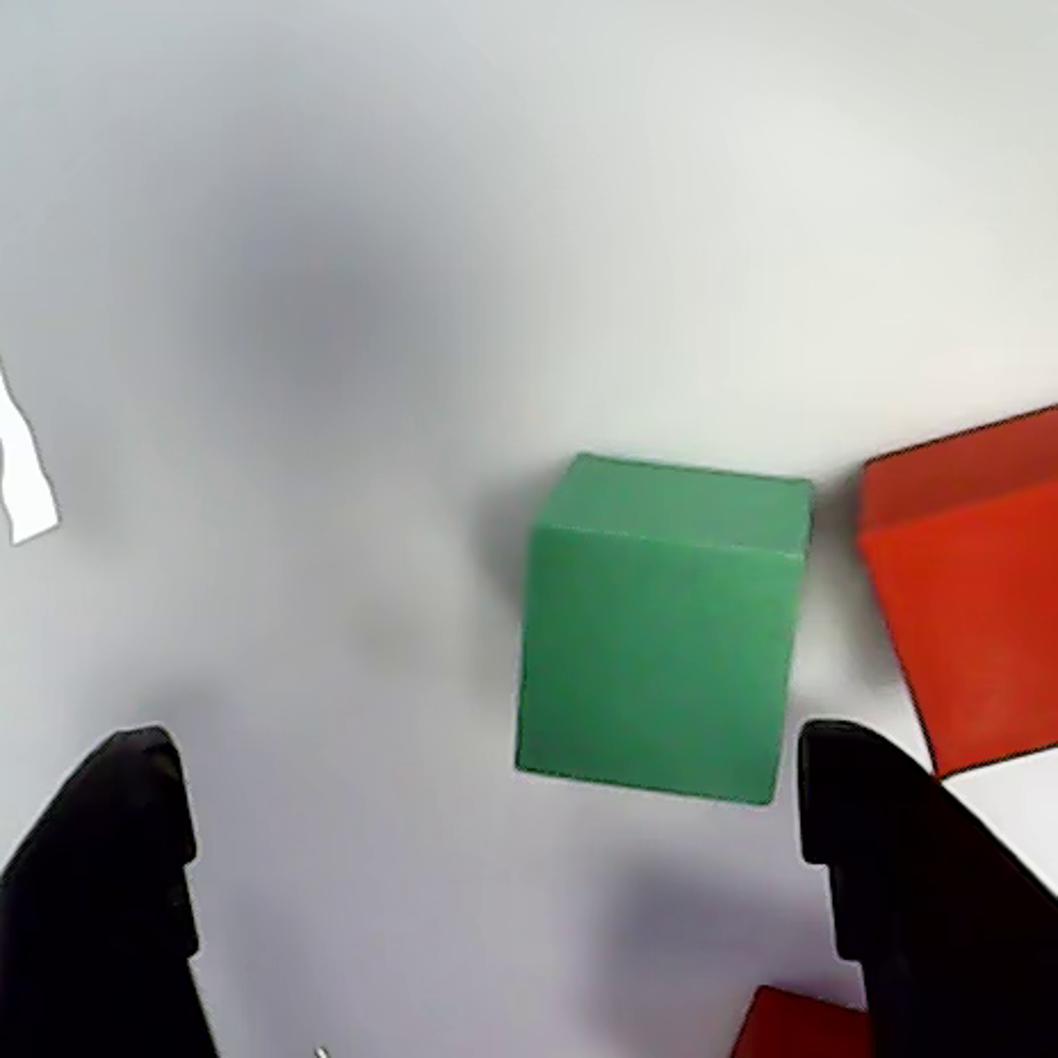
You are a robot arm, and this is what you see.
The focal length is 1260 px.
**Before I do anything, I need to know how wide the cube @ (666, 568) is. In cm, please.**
Roughly 1.9 cm.

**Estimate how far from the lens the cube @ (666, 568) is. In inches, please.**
Roughly 3.5 in.

